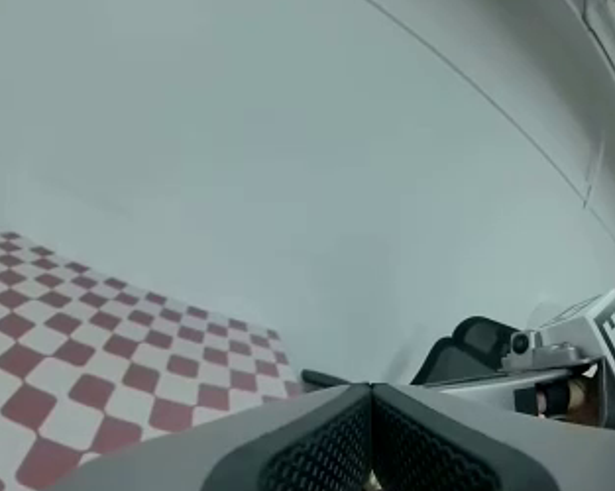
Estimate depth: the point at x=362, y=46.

101.9cm.

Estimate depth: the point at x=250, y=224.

102.4cm.

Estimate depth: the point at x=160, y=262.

97.2cm.

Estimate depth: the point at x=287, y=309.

109.1cm.

